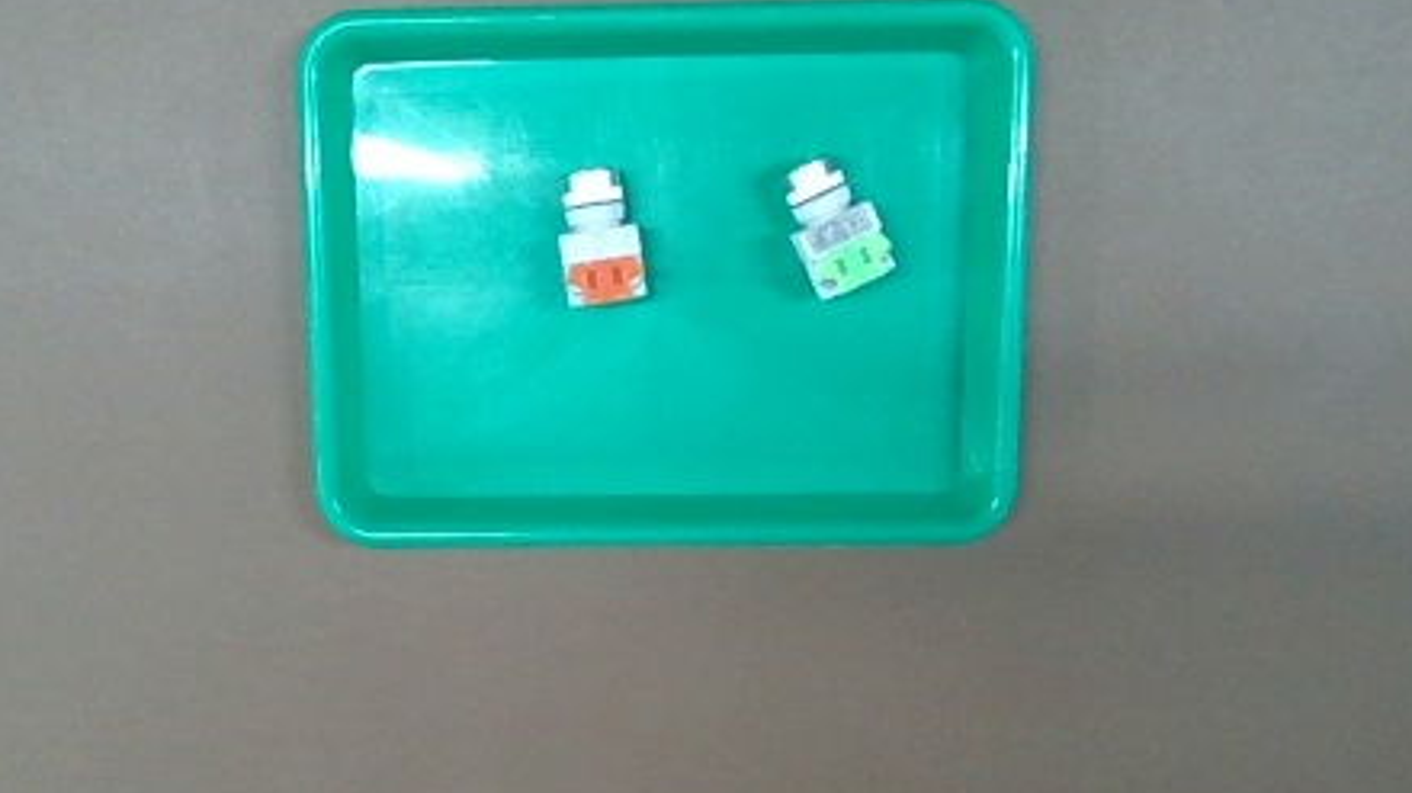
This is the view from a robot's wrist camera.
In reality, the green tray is 33 cm wide.
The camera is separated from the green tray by 62 cm.
